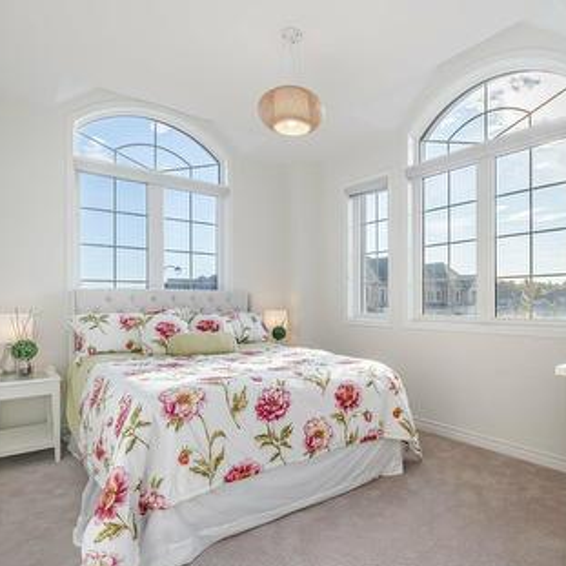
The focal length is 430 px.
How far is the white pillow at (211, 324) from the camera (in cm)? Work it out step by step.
Edge pixels: (188, 323), (233, 327)
True size: about 36.0 cm
Size in the image = sqrt((233 - 188)^2 + (327 - 323)^2) = 45 px
Depth = focal length * true size / size in the image = 430 * 36.0 / 45 = 344.0 cm
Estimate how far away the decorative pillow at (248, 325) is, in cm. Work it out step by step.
Edge pixels: (232, 332), (268, 332)
True size: about 32.1 cm
Size in the image = 268 - 232 = 36 px
Depth = focal length * true size / size in the image = 430 * 32.1 / 36 = 383.4 cm
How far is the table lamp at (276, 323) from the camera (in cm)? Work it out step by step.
Edge pixels: (276, 309), (276, 341)
True size: about 31.9 cm
Size in the image = 341 - 309 = 32 px
Depth = focal length * true size / size in the image = 430 * 31.9 / 32 = 428.7 cm
